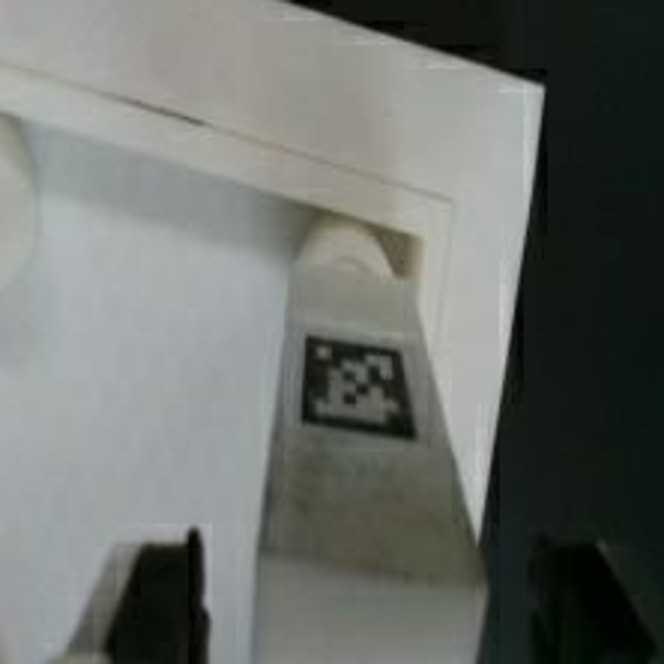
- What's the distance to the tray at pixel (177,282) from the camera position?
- 154 mm
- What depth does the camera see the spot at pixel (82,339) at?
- 156 mm
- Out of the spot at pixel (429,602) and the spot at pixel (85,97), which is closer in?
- the spot at pixel (429,602)
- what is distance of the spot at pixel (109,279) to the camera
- 153 mm
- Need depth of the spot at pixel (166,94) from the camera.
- 120 mm
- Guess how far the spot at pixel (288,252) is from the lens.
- 153 mm
